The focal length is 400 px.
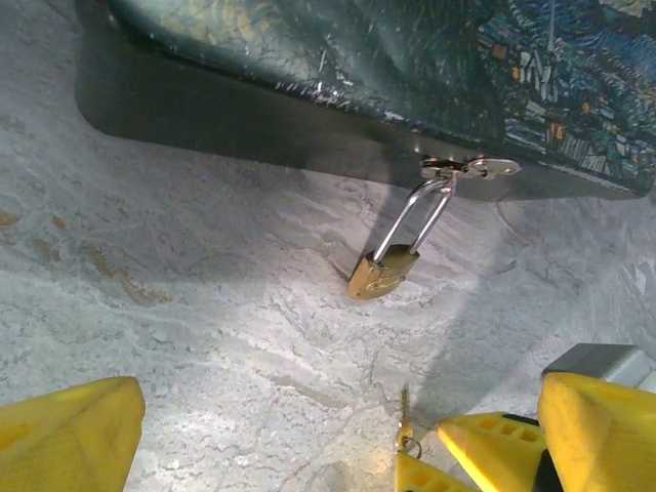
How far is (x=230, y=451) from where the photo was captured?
0.169 metres

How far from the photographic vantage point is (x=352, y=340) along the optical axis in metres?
0.203

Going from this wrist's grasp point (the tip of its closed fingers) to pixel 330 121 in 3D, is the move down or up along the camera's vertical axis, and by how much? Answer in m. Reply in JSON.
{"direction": "up", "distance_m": 0.067}

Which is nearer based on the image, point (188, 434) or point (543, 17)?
point (543, 17)

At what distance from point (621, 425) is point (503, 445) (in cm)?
16.1

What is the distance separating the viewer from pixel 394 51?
0.100 m

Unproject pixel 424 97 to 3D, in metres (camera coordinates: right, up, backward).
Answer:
(0.024, 0.040, -0.106)

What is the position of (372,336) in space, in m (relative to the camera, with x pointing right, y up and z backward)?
(0.021, -0.047, -0.211)

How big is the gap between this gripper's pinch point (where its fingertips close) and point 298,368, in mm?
98

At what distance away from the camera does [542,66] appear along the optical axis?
0.451 ft

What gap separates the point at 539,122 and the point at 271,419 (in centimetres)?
16.2

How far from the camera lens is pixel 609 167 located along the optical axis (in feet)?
0.551

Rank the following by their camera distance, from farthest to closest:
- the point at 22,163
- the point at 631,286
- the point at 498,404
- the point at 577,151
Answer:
the point at 631,286
the point at 498,404
the point at 577,151
the point at 22,163

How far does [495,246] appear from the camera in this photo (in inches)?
10.55

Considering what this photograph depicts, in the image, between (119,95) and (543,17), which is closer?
(119,95)

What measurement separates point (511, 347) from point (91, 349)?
0.848 ft

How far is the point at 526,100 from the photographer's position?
0.133m

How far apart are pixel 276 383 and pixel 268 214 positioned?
76 millimetres

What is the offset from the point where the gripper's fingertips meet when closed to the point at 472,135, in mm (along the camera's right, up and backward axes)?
(40, 68, -25)

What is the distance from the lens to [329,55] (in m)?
0.089

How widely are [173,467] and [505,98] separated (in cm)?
18.1

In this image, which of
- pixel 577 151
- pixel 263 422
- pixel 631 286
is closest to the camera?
pixel 577 151

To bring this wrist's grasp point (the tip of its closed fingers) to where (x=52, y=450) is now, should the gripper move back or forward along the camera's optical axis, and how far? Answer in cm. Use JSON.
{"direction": "back", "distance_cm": 2.7}

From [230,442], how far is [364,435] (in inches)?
2.95

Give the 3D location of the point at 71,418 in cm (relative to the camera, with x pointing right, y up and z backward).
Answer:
(-4.7, -3.1, -7.1)

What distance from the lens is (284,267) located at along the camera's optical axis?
0.180 metres

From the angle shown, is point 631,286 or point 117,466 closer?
point 117,466
